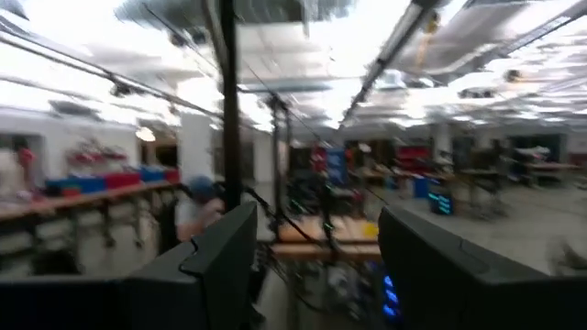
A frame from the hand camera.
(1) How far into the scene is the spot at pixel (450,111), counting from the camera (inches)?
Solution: 236.0 inches
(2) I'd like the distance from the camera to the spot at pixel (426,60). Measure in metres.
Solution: 4.568 metres
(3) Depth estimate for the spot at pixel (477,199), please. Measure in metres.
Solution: 6.234 metres
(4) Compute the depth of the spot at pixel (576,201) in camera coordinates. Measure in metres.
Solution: 5.621 metres
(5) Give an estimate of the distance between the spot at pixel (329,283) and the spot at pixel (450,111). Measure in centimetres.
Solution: 483.5 centimetres
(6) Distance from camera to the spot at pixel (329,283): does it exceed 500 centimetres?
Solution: nope
